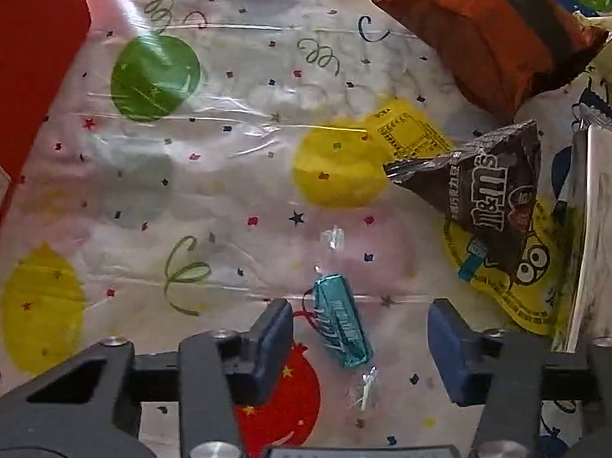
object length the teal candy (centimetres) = 3.5
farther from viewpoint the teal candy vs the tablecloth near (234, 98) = tablecloth
